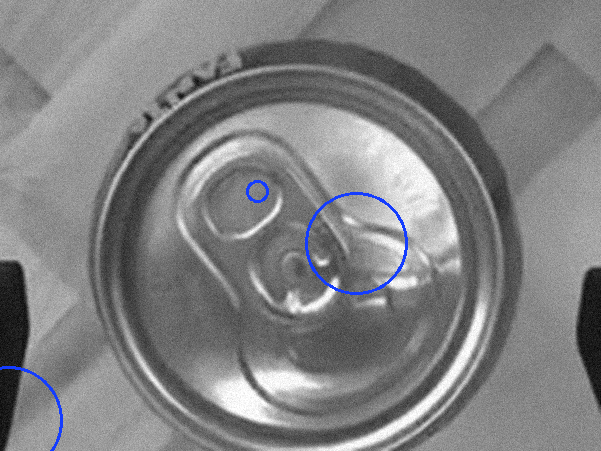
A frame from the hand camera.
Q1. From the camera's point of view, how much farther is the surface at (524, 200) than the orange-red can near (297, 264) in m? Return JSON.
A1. {"result_m": 0.117}

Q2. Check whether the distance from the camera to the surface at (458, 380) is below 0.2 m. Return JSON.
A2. {"result": true}

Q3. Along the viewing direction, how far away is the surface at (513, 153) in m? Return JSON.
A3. {"result_m": 0.236}

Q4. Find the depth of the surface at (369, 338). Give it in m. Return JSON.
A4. {"result_m": 0.119}

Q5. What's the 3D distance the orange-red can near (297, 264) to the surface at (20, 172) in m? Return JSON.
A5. {"result_m": 0.145}

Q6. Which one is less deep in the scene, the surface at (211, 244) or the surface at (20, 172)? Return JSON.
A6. {"result": "surface at (211, 244)"}

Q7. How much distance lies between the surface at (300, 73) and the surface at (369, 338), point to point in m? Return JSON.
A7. {"result_m": 0.036}

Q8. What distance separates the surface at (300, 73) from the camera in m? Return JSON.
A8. {"result_m": 0.118}

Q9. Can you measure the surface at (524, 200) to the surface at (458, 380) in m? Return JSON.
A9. {"result_m": 0.125}

